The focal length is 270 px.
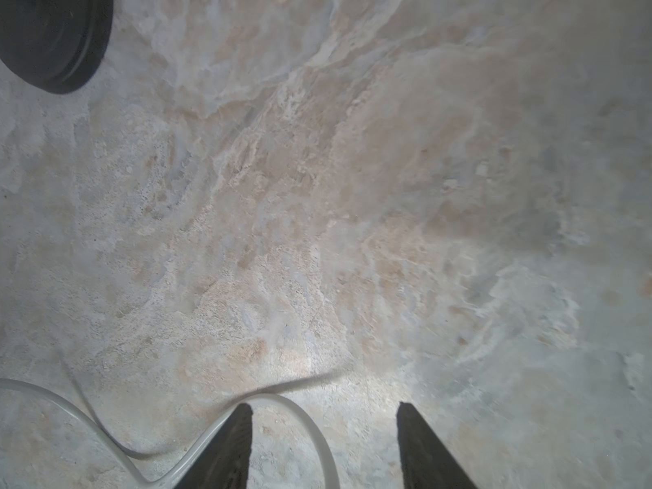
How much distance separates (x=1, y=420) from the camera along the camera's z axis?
30.8 cm

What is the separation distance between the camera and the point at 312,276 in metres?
0.180

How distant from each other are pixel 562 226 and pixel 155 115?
26.1 centimetres

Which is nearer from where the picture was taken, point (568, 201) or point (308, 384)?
point (568, 201)

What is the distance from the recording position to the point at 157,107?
19.9cm

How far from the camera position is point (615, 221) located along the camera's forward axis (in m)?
0.133

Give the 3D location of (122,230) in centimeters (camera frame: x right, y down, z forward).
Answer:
(-16.5, -1.0, 22.2)

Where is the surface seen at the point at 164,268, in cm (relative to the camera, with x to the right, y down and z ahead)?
(-12.7, 1.8, 21.4)

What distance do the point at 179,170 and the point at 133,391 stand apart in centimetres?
19.0

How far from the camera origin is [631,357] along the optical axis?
13.6 cm

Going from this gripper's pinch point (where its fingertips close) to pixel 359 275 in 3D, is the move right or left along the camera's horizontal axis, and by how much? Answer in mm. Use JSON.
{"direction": "right", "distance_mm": 21}

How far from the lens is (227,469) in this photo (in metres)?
0.067

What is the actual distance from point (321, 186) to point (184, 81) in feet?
0.385

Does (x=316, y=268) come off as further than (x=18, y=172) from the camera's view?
No

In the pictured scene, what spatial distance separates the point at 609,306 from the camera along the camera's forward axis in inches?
5.39

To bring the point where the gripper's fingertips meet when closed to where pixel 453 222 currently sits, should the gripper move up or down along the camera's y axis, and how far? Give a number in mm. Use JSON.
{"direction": "up", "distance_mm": 66}

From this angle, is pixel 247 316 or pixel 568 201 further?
pixel 247 316

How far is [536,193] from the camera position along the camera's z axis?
0.462ft

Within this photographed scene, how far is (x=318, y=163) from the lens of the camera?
6.73 inches

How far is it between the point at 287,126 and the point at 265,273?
9.0 cm

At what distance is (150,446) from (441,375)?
26.4 centimetres

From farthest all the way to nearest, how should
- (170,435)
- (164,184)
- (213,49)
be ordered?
(170,435)
(164,184)
(213,49)

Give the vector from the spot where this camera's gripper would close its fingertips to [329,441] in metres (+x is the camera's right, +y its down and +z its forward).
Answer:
(0.003, 0.076, 0.097)

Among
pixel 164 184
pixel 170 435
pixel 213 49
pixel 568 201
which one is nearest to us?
pixel 568 201

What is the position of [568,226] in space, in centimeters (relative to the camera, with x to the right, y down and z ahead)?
(12.2, -0.8, 13.8)

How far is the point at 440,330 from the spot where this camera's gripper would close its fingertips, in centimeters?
9.6

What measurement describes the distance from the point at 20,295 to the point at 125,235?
0.523 feet
